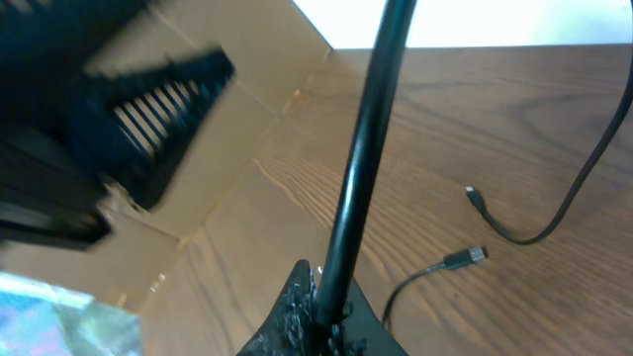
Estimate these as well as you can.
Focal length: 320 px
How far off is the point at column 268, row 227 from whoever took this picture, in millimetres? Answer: About 590 millimetres.
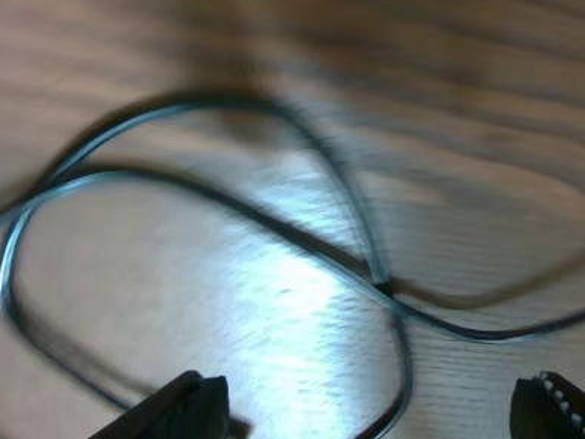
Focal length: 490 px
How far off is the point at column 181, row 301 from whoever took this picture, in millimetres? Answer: About 171 millimetres.
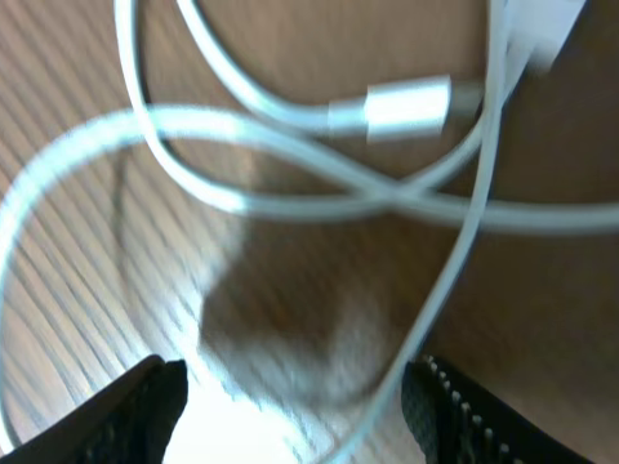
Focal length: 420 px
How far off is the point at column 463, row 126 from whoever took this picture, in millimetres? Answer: About 96 millimetres.
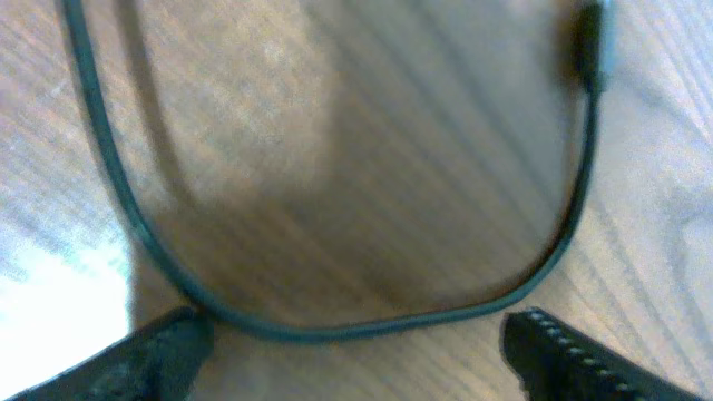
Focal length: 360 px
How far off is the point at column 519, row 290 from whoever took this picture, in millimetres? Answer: About 134 millimetres.
